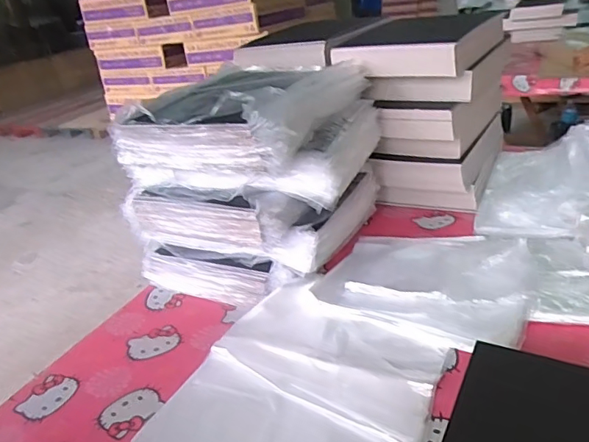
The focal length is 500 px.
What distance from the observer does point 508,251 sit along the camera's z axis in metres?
0.85

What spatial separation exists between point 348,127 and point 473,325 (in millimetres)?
395

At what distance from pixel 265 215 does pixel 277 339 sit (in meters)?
0.19

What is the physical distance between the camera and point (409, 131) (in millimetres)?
1038

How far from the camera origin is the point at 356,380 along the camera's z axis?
2.207 feet

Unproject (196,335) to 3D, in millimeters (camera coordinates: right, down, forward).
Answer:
(-162, 189, 837)

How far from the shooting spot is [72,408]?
2.368 ft

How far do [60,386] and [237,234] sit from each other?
35.0cm

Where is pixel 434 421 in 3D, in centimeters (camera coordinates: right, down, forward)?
(16.9, 24.3, 61.5)

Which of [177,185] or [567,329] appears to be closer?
[567,329]

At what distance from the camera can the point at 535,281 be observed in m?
0.79

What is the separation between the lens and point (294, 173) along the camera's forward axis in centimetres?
79.3

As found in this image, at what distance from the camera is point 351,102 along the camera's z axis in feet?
3.21

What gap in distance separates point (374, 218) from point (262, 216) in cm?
41.1

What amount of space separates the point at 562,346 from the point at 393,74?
0.60 metres

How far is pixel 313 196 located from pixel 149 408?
15.43 inches

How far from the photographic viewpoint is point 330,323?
2.607ft

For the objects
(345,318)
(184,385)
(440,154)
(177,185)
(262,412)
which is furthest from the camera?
(440,154)

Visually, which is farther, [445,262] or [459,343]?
[445,262]

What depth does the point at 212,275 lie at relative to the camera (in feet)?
3.00

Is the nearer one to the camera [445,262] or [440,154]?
[445,262]

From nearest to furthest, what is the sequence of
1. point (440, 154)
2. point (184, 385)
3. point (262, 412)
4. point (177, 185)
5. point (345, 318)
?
1. point (262, 412)
2. point (184, 385)
3. point (345, 318)
4. point (177, 185)
5. point (440, 154)

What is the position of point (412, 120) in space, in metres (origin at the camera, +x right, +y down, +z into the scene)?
(0.239, -0.204, 1.022)
